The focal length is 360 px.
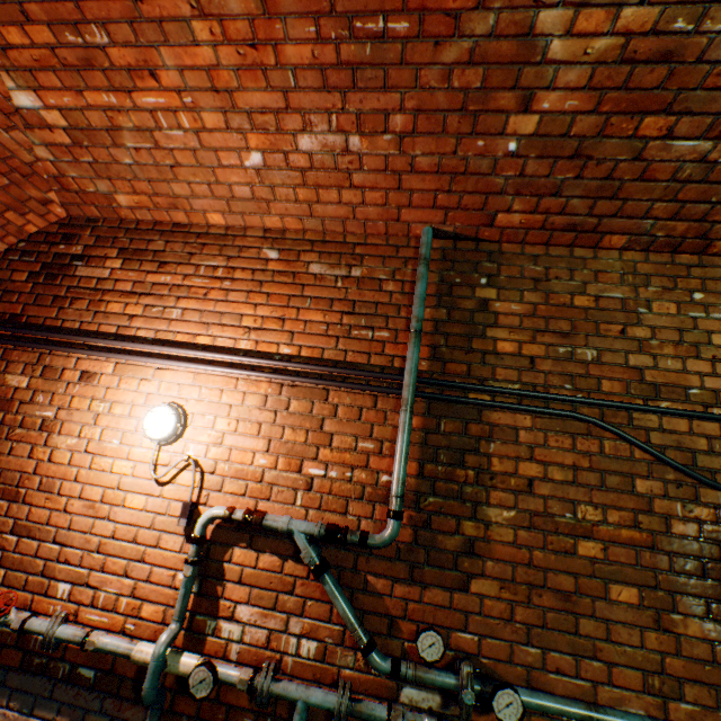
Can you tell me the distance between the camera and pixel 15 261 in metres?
2.94

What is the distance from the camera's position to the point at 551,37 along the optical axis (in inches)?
60.9

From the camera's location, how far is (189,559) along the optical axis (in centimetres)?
203

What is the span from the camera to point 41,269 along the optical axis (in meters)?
2.89

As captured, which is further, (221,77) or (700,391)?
(700,391)

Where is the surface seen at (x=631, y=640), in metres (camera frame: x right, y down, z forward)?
(1.35, 1.40, 1.80)

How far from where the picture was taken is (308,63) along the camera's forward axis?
1.78 metres

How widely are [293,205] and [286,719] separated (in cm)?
302

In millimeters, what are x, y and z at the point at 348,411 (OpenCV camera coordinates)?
(-75, 325, 2287)

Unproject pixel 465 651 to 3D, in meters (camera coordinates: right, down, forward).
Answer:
(0.54, 1.50, 1.86)

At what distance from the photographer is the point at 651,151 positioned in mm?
1868

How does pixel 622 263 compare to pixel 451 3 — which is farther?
pixel 622 263

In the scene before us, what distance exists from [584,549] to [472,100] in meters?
2.40

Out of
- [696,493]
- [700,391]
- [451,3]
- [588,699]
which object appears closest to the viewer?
[451,3]

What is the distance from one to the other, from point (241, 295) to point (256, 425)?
0.96m

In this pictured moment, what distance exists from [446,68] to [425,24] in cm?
20

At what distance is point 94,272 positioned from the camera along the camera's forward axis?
9.27ft

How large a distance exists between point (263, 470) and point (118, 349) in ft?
4.64

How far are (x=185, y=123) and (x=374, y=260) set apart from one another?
1415 mm

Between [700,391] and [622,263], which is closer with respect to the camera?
[700,391]

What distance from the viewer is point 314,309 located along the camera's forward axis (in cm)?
253

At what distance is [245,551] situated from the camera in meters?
2.11

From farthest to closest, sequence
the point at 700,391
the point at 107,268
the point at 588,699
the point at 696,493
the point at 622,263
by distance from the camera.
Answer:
the point at 107,268, the point at 622,263, the point at 700,391, the point at 696,493, the point at 588,699
